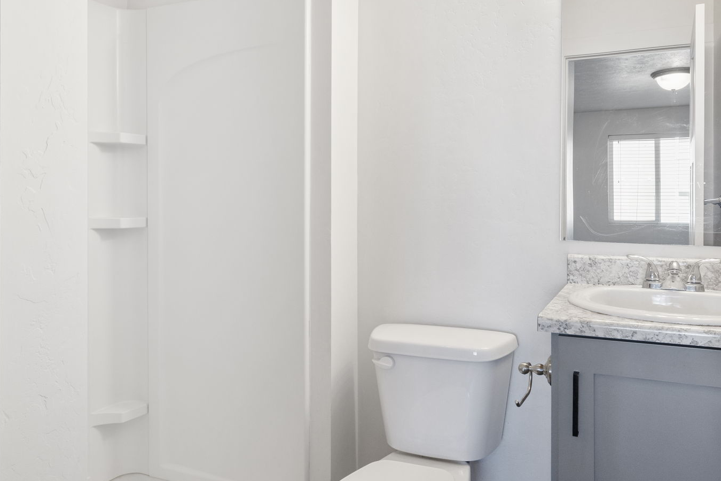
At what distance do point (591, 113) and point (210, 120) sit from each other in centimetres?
138

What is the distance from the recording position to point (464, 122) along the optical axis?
1.93m

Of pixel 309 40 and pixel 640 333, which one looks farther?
pixel 309 40

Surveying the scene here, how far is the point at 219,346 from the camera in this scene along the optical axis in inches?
87.5

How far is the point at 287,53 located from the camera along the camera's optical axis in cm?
203

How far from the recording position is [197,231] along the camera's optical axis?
2.26m

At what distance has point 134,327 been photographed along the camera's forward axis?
94.0 inches

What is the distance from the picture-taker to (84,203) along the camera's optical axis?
1082mm

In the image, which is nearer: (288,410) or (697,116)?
(697,116)

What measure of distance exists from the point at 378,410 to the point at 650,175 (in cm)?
124

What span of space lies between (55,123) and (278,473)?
152 centimetres

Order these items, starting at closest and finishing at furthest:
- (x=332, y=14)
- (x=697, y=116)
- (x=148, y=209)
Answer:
(x=697, y=116) < (x=332, y=14) < (x=148, y=209)

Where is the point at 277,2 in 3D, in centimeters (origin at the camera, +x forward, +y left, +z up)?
(204, 29, 84)

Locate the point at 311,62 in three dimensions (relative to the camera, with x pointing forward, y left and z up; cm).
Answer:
(198, 17, 62)

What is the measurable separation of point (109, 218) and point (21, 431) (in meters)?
1.48

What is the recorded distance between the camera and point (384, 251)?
209cm

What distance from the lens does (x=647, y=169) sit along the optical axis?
171 cm

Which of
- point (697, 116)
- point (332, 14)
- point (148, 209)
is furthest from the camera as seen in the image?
point (148, 209)

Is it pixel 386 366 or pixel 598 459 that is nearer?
pixel 598 459

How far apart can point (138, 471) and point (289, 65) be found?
1744 mm

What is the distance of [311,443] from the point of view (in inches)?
79.9

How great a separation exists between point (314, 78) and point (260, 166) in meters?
0.37

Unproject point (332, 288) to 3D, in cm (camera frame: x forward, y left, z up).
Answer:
(198, 9, -17)
